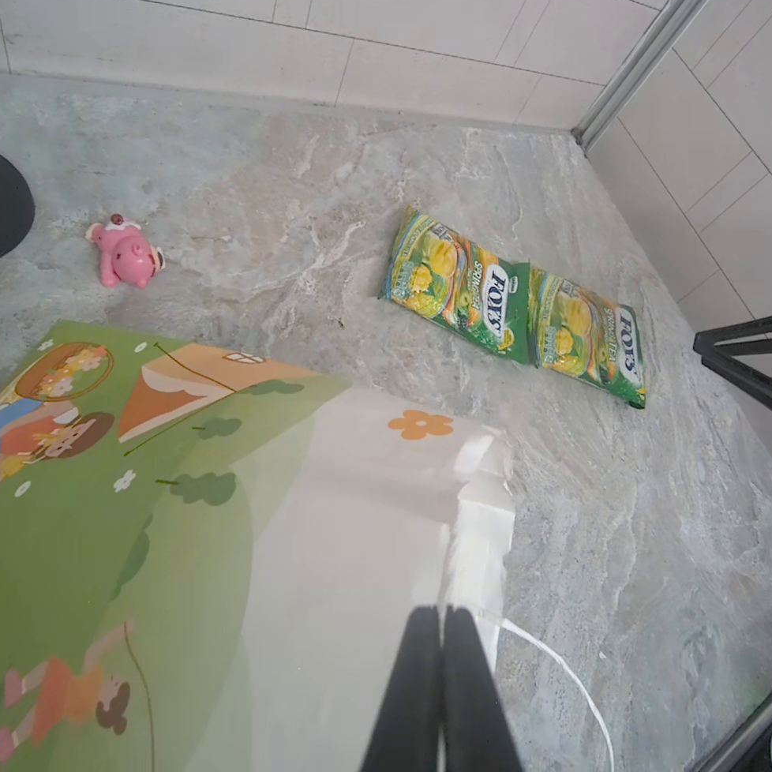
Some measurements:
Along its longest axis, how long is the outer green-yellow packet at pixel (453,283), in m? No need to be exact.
0.17
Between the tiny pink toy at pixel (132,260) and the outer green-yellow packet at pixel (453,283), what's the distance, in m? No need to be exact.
0.30
